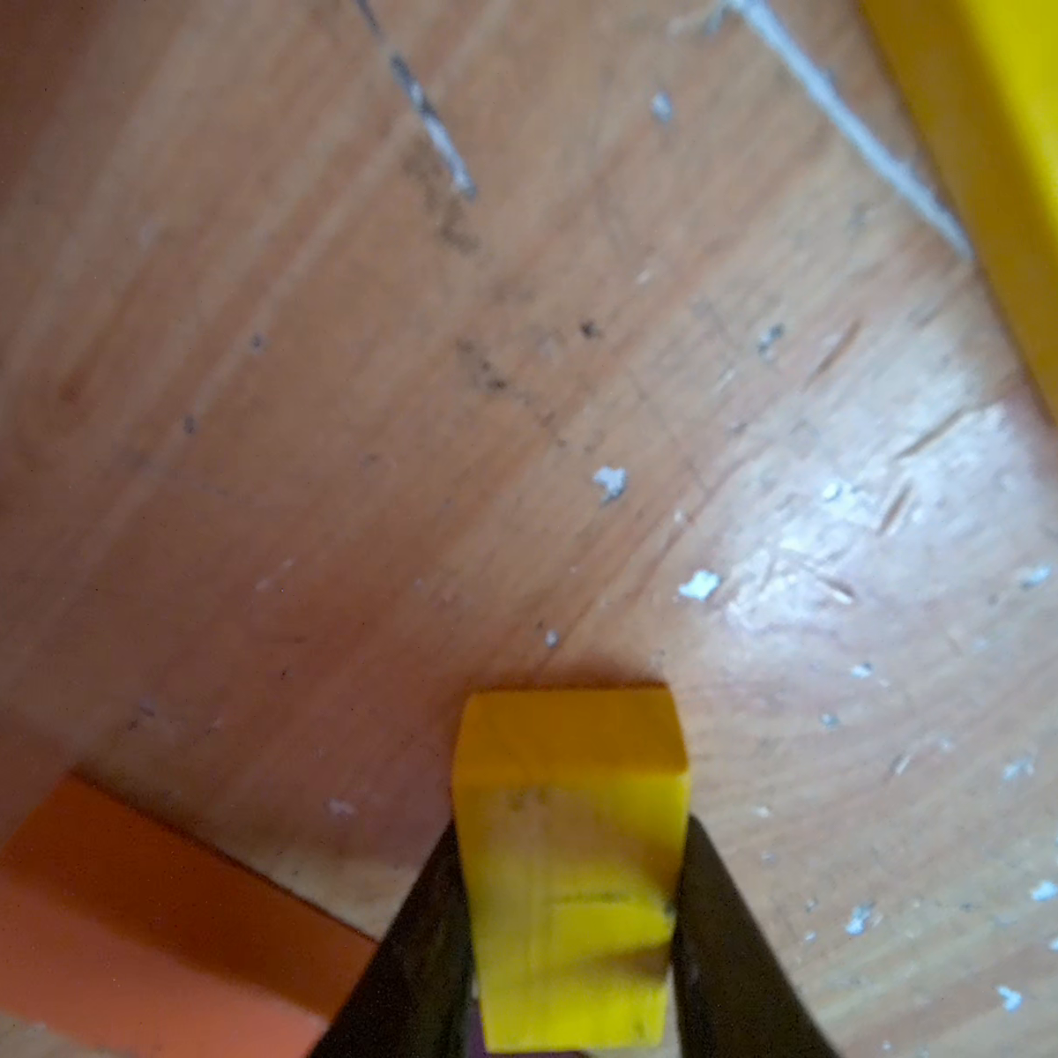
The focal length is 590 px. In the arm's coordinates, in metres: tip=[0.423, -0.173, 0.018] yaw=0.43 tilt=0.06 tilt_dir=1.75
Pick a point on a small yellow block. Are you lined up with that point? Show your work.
Small yellow block: at (572, 787)
Where the gripper would land: (573, 846)
Error right in the image: about 0.000 m
Error up in the image: about 0.027 m
Image right, in the arm's axes = (cos(yaw), sin(yaw)) = (cos(0.43), sin(0.43)) = (0.909, 0.417)
Image up, in the arm's axes = (-sin(yaw), cos(yaw)) = (-0.417, 0.909)
Move = error right * image right + error up * image up = 0.000 * (0.909, 0.417) + 0.027 * (-0.417, 0.909) = (-0.011, 0.025) m
Goal = tip + move = (0.423, -0.173) + (-0.011, 0.025) = (0.412, -0.148) m
Distance to move = sqrt((-0.011)^2 + 0.025^2) = 0.027 m
Lined up (within 0.02 m)? 0.027 >= 0.02, so no
